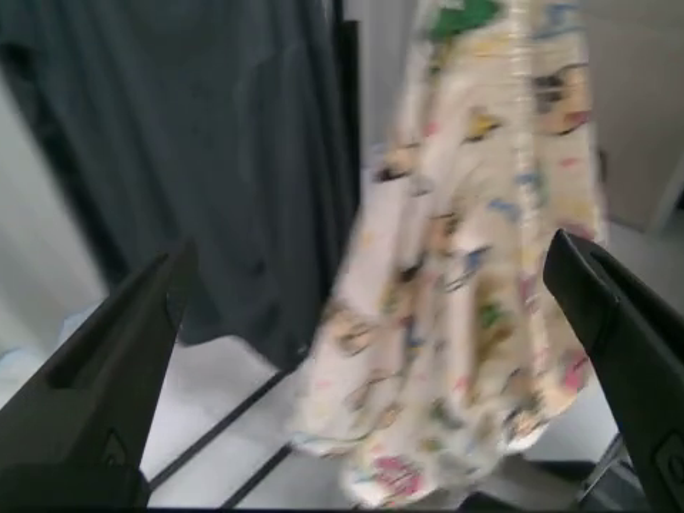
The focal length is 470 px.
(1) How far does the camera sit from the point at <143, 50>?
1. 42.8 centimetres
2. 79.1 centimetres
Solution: 1. 42.8 centimetres
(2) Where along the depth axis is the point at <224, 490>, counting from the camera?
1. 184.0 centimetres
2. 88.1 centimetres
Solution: 2. 88.1 centimetres
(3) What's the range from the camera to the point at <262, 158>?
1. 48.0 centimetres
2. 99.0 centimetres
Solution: 1. 48.0 centimetres
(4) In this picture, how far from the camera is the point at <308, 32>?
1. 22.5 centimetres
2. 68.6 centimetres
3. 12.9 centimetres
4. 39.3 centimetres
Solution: 4. 39.3 centimetres
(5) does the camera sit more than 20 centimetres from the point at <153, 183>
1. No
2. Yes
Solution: 2. Yes
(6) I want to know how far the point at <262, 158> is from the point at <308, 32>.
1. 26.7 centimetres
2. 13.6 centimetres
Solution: 2. 13.6 centimetres
